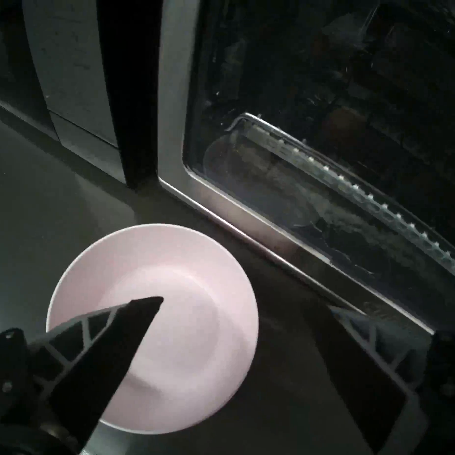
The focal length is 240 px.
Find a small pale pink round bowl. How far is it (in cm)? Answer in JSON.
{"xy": [193, 357], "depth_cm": 16.1}
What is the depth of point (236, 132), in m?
0.110
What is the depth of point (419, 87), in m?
0.060
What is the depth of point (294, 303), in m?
0.199
